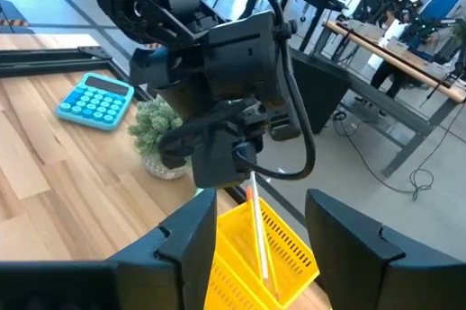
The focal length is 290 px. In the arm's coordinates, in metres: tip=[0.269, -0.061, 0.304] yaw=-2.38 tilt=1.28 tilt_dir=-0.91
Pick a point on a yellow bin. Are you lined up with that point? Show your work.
Yellow bin: pixel (286, 247)
Spot straight below the gripper: below the picture
Gap right in the picture ≈ 0.169 m
Gap up in the picture ≈ 0.199 m
Picture right, in the arm's axes = (cos(yaw), sin(yaw)) = (cos(-2.38), sin(-2.38)) = (-0.724, -0.690)
Picture up, in the arm's axes = (-sin(yaw), cos(yaw)) = (0.690, -0.724)
Move = gap right × picture right + gap up × picture up = 0.169 × (-0.724, -0.690) + 0.199 × (0.690, -0.724) = (0.015, -0.261) m
Goal = tip + move = (0.269, -0.061) + (0.015, -0.261) = (0.284, -0.322) m
Length of the move = √(0.015² + (-0.261)²) = 0.261 m
Lined up (within 0.02 m)? 0.261 ≥ 0.02, so no
